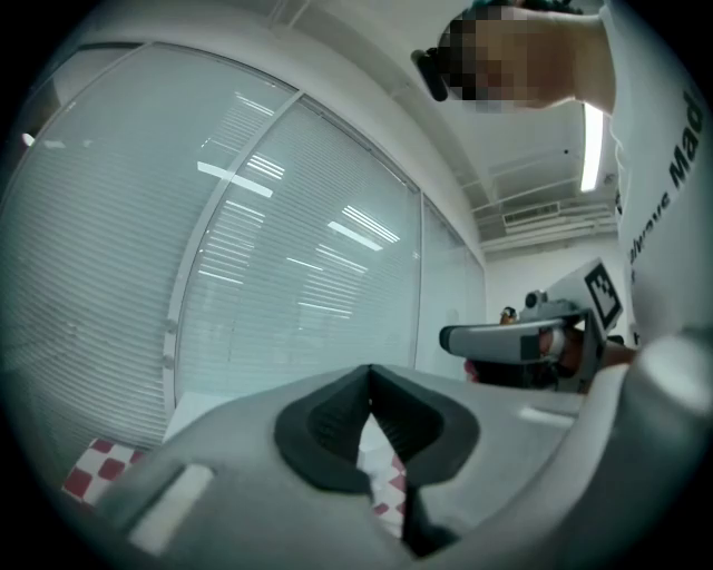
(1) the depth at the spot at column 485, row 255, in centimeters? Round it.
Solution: Depth: 307cm.
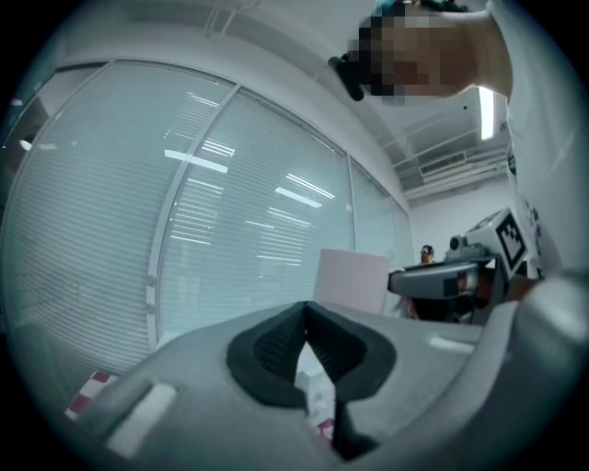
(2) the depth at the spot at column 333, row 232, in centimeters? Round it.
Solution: Depth: 103cm.
